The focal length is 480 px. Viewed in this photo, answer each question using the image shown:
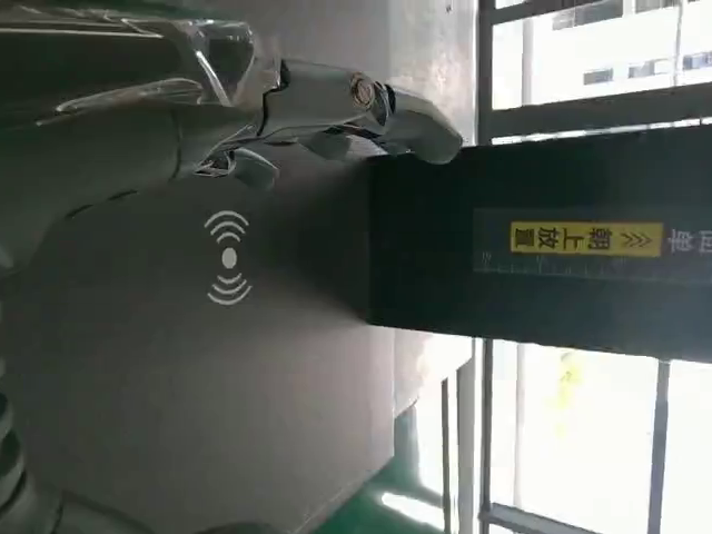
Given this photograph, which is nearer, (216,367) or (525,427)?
(216,367)

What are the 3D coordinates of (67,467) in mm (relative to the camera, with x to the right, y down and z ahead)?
(-109, 76, 175)

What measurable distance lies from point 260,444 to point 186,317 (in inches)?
4.01

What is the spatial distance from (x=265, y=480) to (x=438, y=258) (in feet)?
0.602

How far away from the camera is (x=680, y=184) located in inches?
10.10

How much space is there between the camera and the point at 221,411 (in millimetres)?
248

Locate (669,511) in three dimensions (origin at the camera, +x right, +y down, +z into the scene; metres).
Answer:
(1.149, 0.898, 1.759)

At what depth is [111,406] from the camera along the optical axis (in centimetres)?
19.1

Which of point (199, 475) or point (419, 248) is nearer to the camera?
point (199, 475)

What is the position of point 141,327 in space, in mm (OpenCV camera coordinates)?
(-92, 26, 201)

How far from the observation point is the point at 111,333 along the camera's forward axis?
188 mm

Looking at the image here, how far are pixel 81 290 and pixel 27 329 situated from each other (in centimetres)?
2.3

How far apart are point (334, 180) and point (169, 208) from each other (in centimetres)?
14.4

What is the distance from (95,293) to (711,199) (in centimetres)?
29.7

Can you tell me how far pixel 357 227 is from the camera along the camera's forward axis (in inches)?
14.35

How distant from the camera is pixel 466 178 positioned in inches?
12.60

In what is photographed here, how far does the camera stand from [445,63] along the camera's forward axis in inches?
21.25

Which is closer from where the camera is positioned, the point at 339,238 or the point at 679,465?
the point at 339,238

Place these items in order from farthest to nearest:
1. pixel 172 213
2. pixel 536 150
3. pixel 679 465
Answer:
pixel 679 465 → pixel 536 150 → pixel 172 213

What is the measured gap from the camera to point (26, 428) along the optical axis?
0.161 m

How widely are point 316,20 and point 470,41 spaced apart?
0.393 meters

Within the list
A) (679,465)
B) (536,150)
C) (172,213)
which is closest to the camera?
(172,213)

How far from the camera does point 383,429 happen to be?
429 mm
